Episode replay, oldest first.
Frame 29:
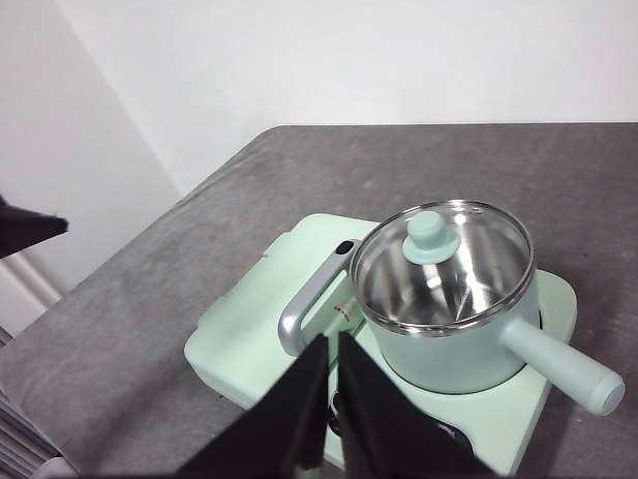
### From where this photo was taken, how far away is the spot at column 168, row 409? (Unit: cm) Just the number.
58

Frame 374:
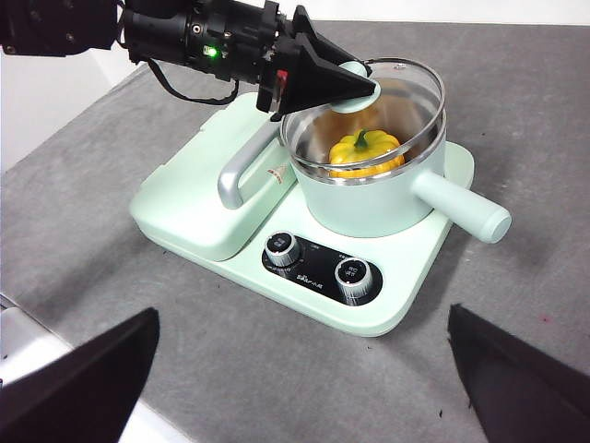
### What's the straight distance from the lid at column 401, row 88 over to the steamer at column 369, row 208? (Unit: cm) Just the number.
13

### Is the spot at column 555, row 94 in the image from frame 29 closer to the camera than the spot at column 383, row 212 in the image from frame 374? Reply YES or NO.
NO

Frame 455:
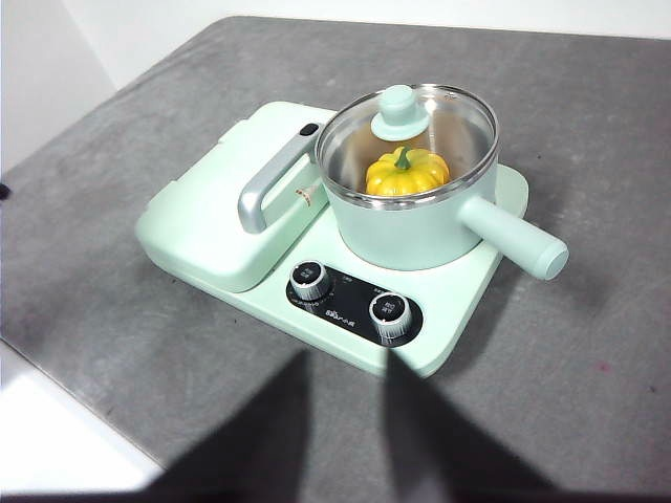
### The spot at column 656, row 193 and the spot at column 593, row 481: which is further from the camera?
spot at column 656, row 193

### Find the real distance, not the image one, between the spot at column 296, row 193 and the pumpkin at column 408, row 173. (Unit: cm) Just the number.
11

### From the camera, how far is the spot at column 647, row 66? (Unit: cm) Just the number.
63

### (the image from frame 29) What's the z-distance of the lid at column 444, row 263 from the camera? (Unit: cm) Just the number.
41

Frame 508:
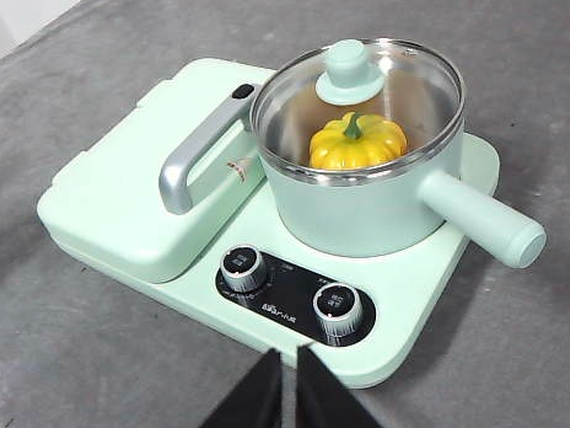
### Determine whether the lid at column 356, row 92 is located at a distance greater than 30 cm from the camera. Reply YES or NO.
YES

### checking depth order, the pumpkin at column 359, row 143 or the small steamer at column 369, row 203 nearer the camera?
small steamer

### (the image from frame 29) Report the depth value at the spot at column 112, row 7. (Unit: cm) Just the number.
124

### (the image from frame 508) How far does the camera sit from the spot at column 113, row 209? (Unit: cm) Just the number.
47

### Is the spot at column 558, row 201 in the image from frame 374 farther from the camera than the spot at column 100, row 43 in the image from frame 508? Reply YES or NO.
NO

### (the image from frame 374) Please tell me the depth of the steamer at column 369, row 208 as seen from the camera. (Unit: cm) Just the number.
39

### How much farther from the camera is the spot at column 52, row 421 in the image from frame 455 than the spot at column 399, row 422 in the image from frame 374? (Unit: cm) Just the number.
11

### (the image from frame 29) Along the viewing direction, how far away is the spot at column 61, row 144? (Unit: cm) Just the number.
141

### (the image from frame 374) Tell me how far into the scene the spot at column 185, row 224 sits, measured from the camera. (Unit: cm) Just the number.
46

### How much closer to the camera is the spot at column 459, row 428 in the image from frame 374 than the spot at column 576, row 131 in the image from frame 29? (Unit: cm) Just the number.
36

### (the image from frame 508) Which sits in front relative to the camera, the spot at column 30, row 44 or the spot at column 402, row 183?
spot at column 402, row 183

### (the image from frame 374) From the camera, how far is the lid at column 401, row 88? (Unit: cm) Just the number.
42

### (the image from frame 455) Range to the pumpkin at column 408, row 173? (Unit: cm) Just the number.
44

